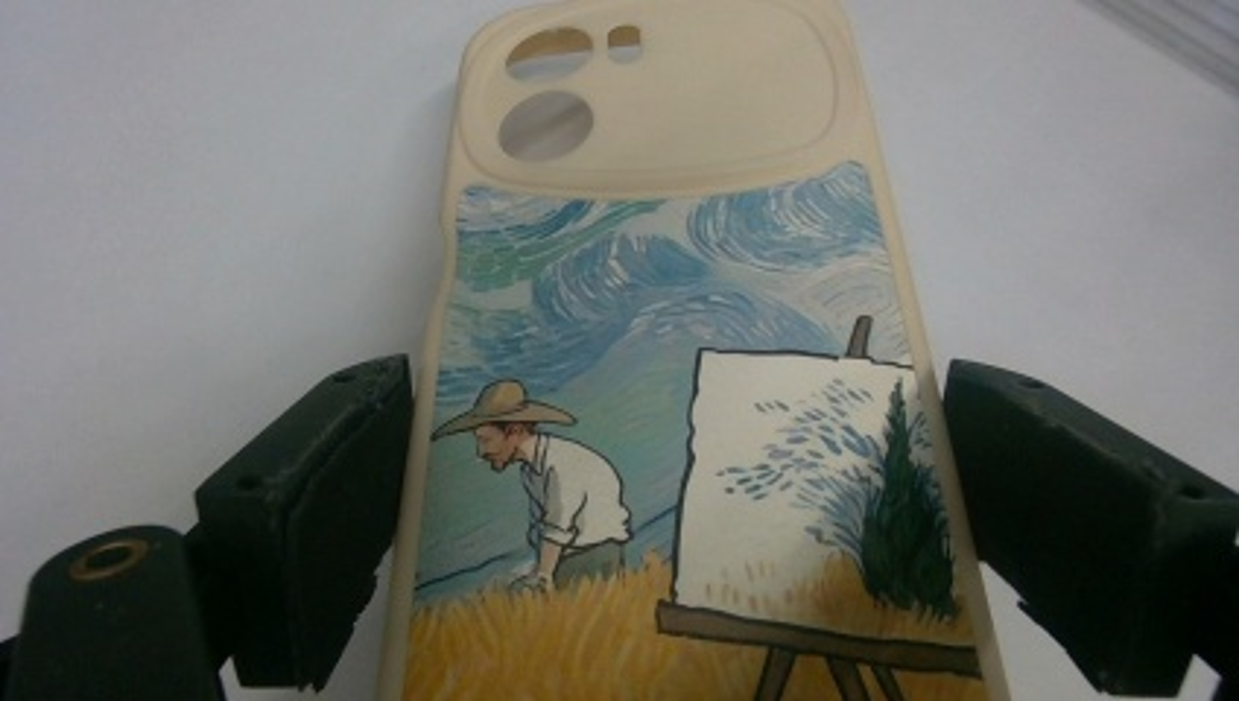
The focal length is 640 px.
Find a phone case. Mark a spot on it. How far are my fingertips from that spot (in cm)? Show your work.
Where the fingertips would meet: at (673, 393), depth ≈ 11.4 cm
Phone case: at (682, 535), depth ≈ 7.9 cm
Forward = object depth - fingertip depth = 7.9 - 11.4 = -3.5 cm
Right of the fingertips ≈ -0.2 cm
Down from the fingertips ≈ 1.6 cm
Distance = √(forward² + right² + down²) = √((-3.5)² + (-0.2)² + 1.6²) = 3.9 cm
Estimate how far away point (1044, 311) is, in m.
0.143
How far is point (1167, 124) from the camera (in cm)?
16.7
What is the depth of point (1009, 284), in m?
0.145
